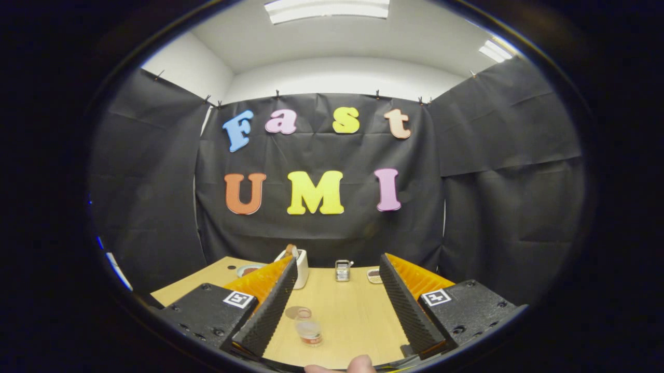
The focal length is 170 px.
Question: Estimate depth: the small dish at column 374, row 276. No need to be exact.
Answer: 29 inches

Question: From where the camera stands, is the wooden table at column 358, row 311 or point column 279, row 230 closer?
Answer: the wooden table at column 358, row 311

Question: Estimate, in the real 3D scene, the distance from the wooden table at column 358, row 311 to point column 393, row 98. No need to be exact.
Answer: 64 inches

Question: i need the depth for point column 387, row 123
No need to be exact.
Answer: 44 inches

